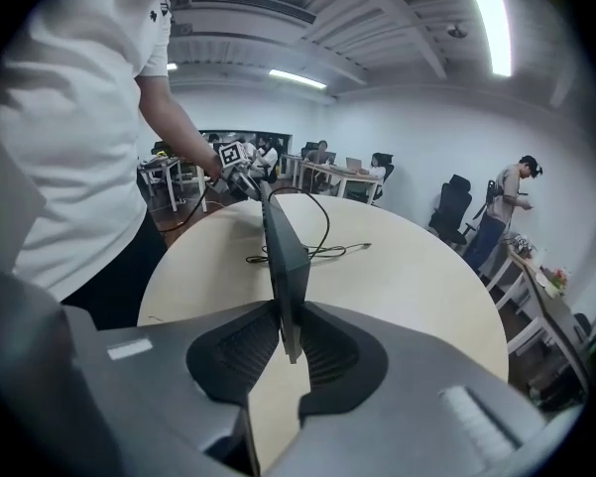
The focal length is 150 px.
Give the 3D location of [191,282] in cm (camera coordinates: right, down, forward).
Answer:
(-21.3, 9.0, 25.8)

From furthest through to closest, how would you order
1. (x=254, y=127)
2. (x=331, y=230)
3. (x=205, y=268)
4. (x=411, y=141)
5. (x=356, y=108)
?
(x=254, y=127) → (x=356, y=108) → (x=411, y=141) → (x=331, y=230) → (x=205, y=268)

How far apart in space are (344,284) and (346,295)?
2.8 centimetres

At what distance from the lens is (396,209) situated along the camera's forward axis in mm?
2420

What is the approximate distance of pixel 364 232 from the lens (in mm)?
502

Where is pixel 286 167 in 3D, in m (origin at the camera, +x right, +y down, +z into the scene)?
(-0.332, -2.029, 3.969)

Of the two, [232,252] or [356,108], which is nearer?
[232,252]

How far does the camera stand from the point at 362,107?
2.35 m

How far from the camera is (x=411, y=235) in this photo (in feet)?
1.69

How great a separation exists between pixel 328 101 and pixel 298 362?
4.49 m

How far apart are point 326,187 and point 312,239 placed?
8.387ft

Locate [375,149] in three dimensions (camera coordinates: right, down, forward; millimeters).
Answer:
(1514, -1715, 2447)

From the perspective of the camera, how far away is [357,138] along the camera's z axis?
2.69m

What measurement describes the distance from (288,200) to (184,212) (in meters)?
1.91

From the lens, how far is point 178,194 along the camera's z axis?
2.26 meters

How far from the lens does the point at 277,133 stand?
3324 mm

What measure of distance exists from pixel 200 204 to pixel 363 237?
2.36 m

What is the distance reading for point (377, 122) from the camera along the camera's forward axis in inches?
87.77

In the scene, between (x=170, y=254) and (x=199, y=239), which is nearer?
(x=170, y=254)

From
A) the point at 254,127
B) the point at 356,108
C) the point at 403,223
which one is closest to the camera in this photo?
the point at 403,223

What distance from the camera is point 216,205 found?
2.06 m

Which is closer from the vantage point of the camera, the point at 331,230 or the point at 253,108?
the point at 331,230

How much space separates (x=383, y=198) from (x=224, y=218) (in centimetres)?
289.5
